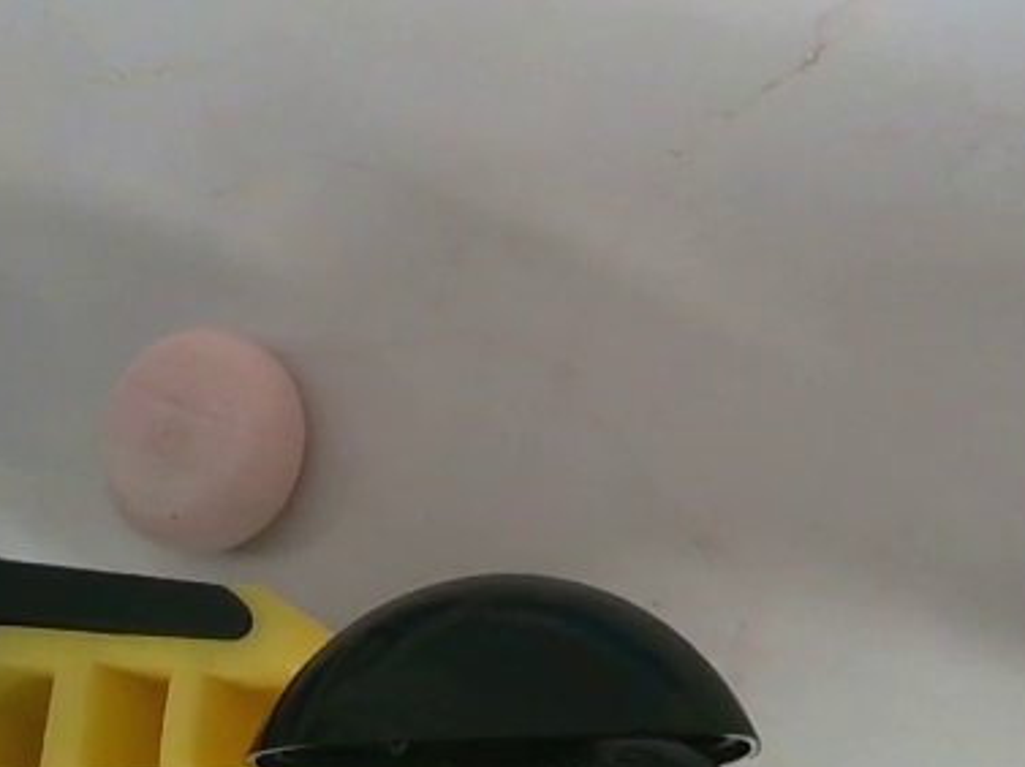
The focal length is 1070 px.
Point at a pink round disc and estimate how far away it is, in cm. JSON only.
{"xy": [202, 428], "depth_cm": 22.6}
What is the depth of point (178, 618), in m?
0.113
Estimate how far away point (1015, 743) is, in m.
0.178
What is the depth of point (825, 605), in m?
0.193
